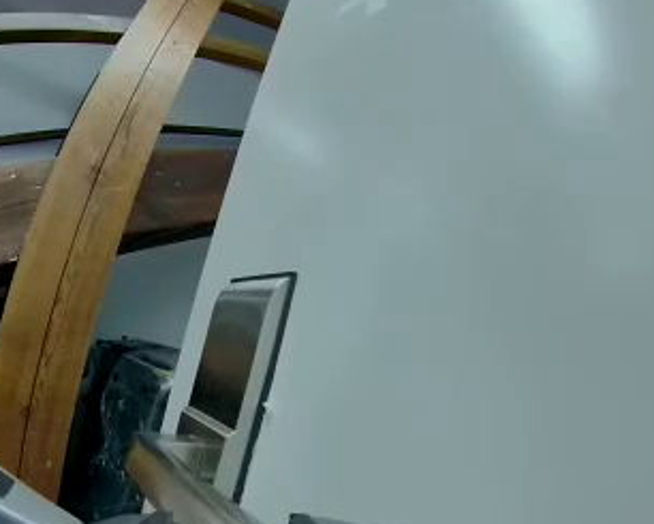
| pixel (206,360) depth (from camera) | 21.2 cm |
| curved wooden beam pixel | (95,223) |
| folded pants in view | False |
